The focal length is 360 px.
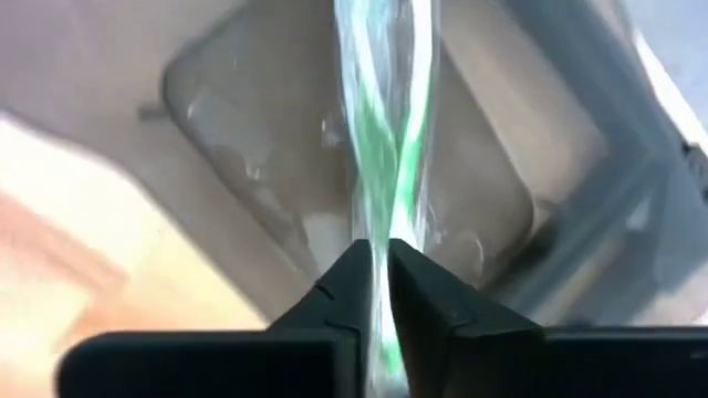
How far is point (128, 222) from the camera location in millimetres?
161

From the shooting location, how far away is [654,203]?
18.4 centimetres

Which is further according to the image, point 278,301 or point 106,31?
point 278,301

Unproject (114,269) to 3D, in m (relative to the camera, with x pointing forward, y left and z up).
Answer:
(0.164, 0.109, -0.034)

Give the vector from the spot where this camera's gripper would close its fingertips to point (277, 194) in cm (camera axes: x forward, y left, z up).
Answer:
(6.1, 4.6, 2.0)

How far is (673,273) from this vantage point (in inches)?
7.58

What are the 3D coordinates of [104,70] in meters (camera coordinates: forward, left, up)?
(0.147, 0.102, 0.052)

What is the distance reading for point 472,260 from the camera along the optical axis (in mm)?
193

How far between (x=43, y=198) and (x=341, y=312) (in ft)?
0.523

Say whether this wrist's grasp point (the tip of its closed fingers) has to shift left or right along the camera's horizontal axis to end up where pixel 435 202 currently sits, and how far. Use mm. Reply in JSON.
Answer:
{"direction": "right", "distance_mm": 32}

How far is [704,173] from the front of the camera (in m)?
0.182

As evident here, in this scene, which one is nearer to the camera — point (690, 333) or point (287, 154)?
point (690, 333)

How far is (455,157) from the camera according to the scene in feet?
0.596

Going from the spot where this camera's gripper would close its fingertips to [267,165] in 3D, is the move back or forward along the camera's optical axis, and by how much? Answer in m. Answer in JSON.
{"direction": "forward", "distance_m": 0.057}

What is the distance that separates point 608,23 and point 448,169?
109mm

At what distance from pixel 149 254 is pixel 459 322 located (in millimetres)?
154

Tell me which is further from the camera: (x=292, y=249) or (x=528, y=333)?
(x=292, y=249)

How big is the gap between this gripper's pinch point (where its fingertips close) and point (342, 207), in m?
0.070

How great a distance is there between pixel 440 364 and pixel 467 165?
13.5cm

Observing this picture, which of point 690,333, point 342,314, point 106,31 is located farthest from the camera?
point 106,31

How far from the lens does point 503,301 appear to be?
18.4 cm

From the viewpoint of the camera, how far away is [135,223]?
162mm

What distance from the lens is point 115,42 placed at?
146mm

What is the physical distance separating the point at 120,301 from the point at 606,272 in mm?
243

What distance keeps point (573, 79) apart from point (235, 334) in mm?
206

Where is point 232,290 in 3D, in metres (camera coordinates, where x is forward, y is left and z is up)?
(0.176, 0.058, -0.046)

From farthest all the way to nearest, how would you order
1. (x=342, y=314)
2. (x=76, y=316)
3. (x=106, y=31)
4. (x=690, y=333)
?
(x=76, y=316) → (x=106, y=31) → (x=342, y=314) → (x=690, y=333)
